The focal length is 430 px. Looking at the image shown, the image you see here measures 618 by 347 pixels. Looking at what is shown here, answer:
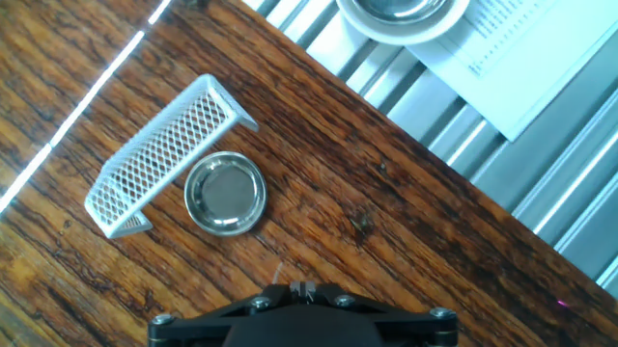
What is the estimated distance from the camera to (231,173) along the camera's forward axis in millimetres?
343

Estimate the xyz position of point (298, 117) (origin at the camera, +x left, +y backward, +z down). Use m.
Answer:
(0.010, -0.348, -0.042)

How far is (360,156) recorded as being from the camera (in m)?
0.345

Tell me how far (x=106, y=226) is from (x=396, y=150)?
215 mm

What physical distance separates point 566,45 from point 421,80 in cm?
11.2

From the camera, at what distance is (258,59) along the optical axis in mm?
350

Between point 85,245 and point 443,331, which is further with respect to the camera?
point 85,245

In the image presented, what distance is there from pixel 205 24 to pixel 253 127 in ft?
0.313

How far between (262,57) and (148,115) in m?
0.103

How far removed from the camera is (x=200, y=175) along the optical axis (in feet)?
1.124

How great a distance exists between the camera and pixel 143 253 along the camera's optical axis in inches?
13.81

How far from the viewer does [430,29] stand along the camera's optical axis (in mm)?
327

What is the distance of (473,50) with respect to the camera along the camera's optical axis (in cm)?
34.0

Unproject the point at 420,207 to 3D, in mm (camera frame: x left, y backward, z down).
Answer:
(-85, -343, 30)

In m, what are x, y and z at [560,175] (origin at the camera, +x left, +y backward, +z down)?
(-0.192, -0.338, 0.005)

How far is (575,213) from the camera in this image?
0.337 metres

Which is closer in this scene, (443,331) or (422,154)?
(443,331)

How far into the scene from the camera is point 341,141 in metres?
0.346

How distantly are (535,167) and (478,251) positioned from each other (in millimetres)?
78

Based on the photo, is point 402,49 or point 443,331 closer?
point 443,331

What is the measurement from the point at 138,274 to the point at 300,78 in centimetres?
20.4
